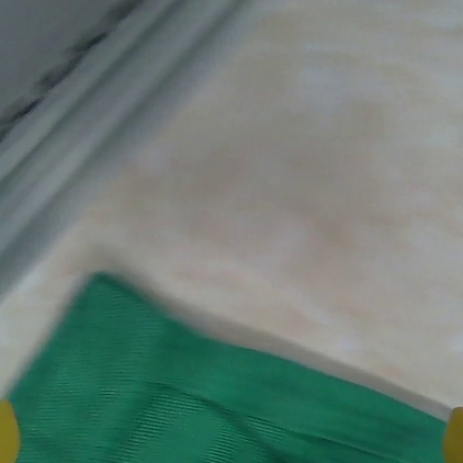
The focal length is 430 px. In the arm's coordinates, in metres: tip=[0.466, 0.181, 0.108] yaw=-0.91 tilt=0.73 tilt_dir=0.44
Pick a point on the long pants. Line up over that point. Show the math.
Long pants: at (215, 428)
Spot straight below the gripper: (193, 403)
Error right in the image ≈ 0.010 m
Error up in the image ≈ -0.010 m
Image right, in the arm's axes = (cos(yaw), sin(yaw)) = (cos(-0.91), sin(-0.91)) = (0.614, -0.790)
Image up, in the arm's axes = (-sin(yaw), cos(yaw)) = (0.790, 0.614)
Move = error right × image right + error up × image up = 0.010 × (0.614, -0.790) + (-0.010) × (0.790, 0.614) = (-0.002, -0.014) m
Target = tip + move = (0.466, 0.181) + (-0.002, -0.014) = (0.464, 0.167) m
Distance to move = √((-0.002)² + (-0.014)²) = 0.014 m
Lined up already (within 0.02 m)? 0.014 < 0.02, so yes
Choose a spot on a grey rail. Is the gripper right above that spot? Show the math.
Grey rail: at (27, 143)
Spot straight below the gripper: (193, 403)
Error right in the image ≈ -0.082 m
Error up in the image ≈ 0.122 m
Image right, in the arm's axes = (cos(yaw), sin(yaw)) = (cos(-0.91), sin(-0.91)) = (0.614, -0.790)
Image up, in the arm's axes = (-sin(yaw), cos(yaw)) = (0.790, 0.614)
Move = error right × image right + error up × image up = -0.082 × (0.614, -0.790) + 0.122 × (0.790, 0.614) = (0.046, 0.140) m
Target = tip + move = (0.466, 0.181) + (0.046, 0.140) = (0.512, 0.321) m
Distance to move = √(0.046² + 0.140²) = 0.147 m
Lined up (within 0.02 m)? 0.147 ≥ 0.02, so no
